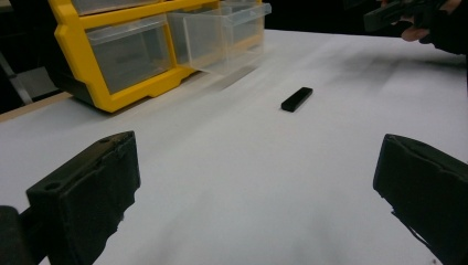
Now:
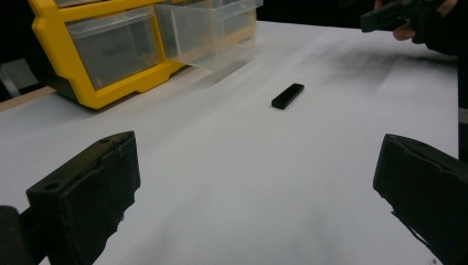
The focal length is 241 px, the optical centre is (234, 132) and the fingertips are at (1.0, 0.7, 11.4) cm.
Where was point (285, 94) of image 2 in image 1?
[294, 97]
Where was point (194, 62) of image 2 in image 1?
[205, 67]
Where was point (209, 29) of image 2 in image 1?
[219, 35]
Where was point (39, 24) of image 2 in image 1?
[61, 31]
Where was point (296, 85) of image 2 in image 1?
[304, 89]
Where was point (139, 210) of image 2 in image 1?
[143, 213]
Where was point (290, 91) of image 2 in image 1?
[299, 94]
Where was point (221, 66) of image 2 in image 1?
[230, 72]
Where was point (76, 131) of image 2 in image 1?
[91, 134]
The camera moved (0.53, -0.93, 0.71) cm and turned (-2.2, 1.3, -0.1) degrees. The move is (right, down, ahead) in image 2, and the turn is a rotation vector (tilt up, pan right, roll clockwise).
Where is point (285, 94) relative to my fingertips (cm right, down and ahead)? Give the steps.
Same point in image 1: (294, 97)
Lens distortion: small
With the camera's turn undone = (294, 97) rotated by (2.2, -1.3, 0.1) degrees = (289, 88)
Parallax in y = 88 - 94 = -6 px, too small to triangulate
Estimated depth ≈ 30.4 cm
Right of the camera = (x - centre x) × depth / focal length = (285 - 234) × 30.4 / 241 = 6.4 cm
Down from the camera = (y - centre y) × depth / focal length = (94 - 132) × 30.4 / 241 = -4.8 cm
Offset = (right, down, depth) - fingertips = (6.4, -4.8, 30.4) - (1.0, 0.7, 11.4) = (5.4, -5.5, 19.0) cm
Between the fingers? no
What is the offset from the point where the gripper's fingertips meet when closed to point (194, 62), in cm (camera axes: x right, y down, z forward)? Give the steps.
Same point in image 1: (205, 67)
Lens distortion: small
With the camera's turn undone = (205, 67) rotated by (2.2, -1.3, 0.1) degrees = (199, 57)
Parallax in x = 199 - 194 = 5 px, too small to triangulate
Estimated depth ≈ 34.7 cm
Right of the camera = (x - centre x) × depth / focal length = (194 - 234) × 34.7 / 241 = -5.8 cm
Down from the camera = (y - centre y) × depth / focal length = (62 - 132) × 34.7 / 241 = -10.1 cm
Offset = (right, down, depth) - fingertips = (-5.8, -10.1, 34.7) - (1.0, 0.7, 11.4) = (-6.8, -10.8, 23.3) cm
Between the fingers? no
